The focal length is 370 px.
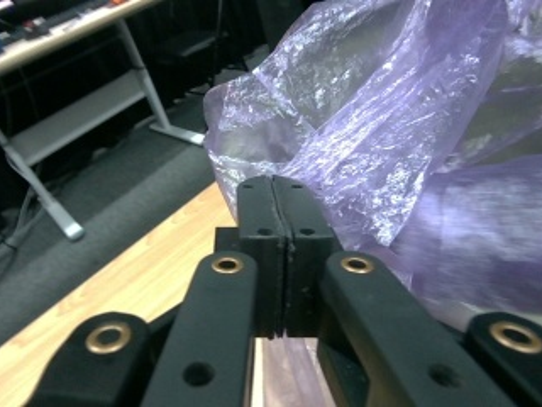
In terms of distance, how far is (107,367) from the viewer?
5.1 centimetres

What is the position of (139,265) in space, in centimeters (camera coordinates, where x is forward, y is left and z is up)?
(41.1, 15.1, -7.1)

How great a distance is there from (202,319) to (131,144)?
219.8cm

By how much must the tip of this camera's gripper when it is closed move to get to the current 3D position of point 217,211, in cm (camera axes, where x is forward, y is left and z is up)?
(34.6, 6.8, -0.7)

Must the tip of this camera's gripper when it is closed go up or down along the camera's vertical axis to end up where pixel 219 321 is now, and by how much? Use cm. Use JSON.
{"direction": "down", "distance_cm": 1.7}

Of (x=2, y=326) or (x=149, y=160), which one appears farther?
(x=149, y=160)

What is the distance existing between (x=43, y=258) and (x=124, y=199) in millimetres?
425

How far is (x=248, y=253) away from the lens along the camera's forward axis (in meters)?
0.09

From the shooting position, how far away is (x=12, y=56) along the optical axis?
1.16 metres

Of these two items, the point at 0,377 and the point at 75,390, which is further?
the point at 0,377

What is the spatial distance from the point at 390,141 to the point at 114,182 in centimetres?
186.9

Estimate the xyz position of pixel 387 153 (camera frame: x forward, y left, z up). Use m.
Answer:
(0.139, -0.042, 0.018)

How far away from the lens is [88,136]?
1.97 metres

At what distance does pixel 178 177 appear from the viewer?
1.73m

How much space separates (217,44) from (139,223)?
3.206 ft

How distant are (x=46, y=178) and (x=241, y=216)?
2.09 metres

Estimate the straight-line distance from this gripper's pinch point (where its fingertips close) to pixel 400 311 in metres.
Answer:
0.06

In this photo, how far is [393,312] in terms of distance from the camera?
0.06 m

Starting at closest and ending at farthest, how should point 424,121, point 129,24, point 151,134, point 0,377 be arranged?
point 424,121 < point 0,377 < point 129,24 < point 151,134

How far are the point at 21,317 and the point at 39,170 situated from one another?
2.774 feet

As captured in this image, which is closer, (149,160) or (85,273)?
(85,273)

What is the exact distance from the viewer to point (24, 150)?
1.57m

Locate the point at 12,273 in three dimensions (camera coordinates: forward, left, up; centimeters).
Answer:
(143.6, 107.5, -29.3)

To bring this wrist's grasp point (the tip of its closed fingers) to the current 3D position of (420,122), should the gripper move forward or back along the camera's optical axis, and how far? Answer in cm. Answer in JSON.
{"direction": "forward", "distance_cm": 3.1}

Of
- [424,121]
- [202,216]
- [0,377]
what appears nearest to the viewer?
[424,121]

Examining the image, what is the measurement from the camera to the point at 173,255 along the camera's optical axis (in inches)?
16.24

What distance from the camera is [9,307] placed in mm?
1291
